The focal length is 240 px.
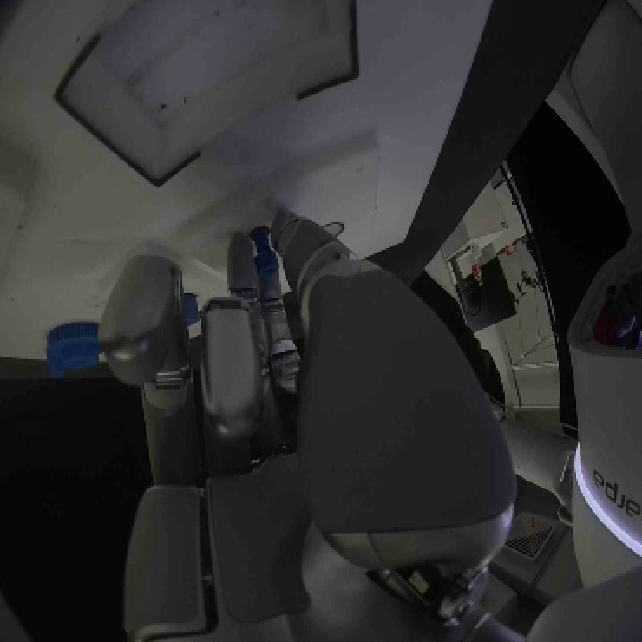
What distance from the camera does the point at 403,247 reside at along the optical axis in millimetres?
268

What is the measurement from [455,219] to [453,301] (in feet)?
4.45

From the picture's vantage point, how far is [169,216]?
0.09 meters

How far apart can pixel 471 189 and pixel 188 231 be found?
0.24 m

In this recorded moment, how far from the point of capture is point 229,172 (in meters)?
0.09

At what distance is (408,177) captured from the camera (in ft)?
0.44

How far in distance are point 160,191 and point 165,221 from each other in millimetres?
18

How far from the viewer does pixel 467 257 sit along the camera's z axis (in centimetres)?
138.4

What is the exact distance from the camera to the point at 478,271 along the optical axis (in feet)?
4.33

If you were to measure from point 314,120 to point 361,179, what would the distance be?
4.5 centimetres

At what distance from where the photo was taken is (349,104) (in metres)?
0.07

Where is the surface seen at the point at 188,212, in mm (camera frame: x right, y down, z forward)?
(-65, -42, 98)

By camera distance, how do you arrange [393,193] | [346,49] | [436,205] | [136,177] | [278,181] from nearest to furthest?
[346,49] → [136,177] → [278,181] → [393,193] → [436,205]

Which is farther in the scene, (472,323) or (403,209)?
(472,323)

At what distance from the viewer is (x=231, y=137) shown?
7.3 centimetres

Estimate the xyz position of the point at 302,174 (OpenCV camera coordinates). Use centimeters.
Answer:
(-0.9, -5.4, 9.9)

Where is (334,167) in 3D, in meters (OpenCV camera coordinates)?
(0.006, -0.058, 0.101)

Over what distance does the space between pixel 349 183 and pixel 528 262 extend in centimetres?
296.4

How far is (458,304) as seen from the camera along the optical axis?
140.3cm

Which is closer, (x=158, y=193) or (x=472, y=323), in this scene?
(x=158, y=193)

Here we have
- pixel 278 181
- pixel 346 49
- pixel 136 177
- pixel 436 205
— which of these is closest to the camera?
pixel 346 49

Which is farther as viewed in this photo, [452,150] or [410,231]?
[410,231]
